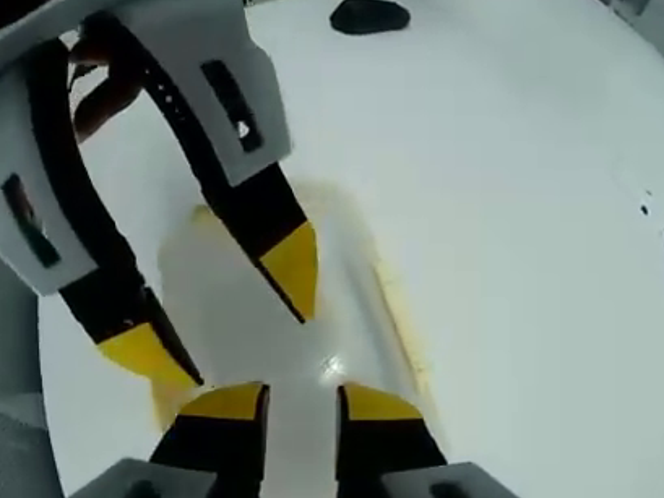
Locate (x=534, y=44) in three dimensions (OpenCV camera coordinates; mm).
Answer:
(298, -275, 356)

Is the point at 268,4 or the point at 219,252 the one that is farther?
the point at 268,4

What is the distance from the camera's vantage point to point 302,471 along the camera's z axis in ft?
0.586

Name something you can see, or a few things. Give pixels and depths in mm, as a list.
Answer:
- yellow latch strips (403, 323): 216 mm

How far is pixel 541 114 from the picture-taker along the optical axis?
0.295 m

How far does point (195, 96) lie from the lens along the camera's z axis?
0.243 feet

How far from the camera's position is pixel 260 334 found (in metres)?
0.216

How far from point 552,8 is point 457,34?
31.8cm

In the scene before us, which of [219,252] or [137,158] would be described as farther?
[137,158]

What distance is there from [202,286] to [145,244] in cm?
6.6

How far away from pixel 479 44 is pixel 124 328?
459 millimetres

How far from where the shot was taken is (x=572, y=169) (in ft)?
0.870

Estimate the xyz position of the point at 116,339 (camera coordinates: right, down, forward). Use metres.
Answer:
(-0.067, 0.031, 0.090)

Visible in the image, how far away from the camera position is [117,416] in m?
0.188

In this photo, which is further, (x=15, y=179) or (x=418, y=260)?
(x=418, y=260)

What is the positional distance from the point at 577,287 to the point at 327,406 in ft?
0.680

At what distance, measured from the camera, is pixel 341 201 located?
0.840ft

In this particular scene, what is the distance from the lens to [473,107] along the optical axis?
29.7 cm
